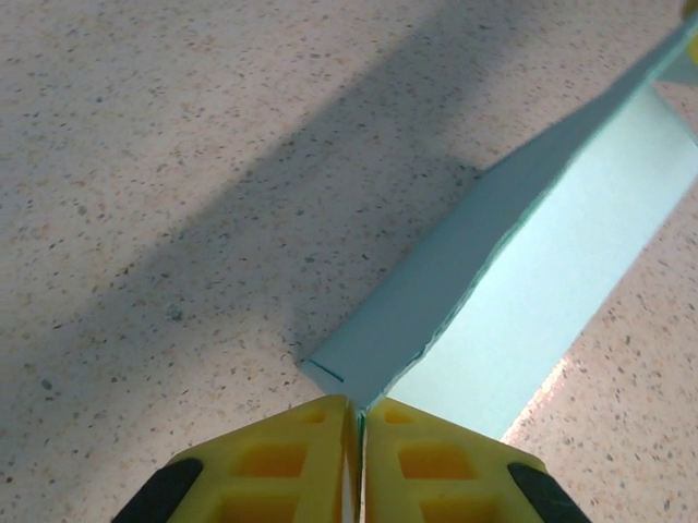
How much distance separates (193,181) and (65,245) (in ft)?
0.229

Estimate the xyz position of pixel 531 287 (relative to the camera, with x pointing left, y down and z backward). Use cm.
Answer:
(-5.1, 0.7, -11.7)

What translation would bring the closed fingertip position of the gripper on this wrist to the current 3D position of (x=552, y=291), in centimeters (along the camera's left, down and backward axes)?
(-5.6, -2.6, -2.6)

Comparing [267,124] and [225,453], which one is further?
[267,124]

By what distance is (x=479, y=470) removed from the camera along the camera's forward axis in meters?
0.062

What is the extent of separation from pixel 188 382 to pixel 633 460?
0.234 m

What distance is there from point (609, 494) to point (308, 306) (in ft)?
0.603

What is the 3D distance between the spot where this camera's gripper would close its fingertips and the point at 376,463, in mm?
30

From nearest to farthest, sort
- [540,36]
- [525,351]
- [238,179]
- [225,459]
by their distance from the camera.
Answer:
1. [225,459]
2. [525,351]
3. [238,179]
4. [540,36]

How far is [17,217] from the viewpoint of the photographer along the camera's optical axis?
20.9 centimetres

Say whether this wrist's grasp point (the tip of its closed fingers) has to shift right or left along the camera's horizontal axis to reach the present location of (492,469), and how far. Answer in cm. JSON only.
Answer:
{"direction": "right", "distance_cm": 2.0}

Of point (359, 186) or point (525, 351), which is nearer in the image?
point (525, 351)

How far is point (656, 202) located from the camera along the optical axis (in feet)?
0.439

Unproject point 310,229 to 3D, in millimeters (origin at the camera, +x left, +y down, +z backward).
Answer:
(21, -17, -228)

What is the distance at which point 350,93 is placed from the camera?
248 mm

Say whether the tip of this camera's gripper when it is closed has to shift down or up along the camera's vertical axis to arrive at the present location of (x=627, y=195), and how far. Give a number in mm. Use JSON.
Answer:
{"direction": "up", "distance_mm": 54}

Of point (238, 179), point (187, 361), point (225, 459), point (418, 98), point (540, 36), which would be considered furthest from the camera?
point (540, 36)

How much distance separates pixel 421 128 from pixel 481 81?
53 millimetres

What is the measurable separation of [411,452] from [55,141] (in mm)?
241

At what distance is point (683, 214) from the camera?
26.0 centimetres

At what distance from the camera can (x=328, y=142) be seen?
0.240 metres

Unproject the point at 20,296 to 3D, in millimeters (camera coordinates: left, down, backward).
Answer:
(158, 17, -202)

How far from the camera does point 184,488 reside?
0.186 ft

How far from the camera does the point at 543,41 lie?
27.5cm

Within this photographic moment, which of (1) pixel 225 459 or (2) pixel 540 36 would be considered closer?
(1) pixel 225 459

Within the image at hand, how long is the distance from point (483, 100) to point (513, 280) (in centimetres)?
18.1

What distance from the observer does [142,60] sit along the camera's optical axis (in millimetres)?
235
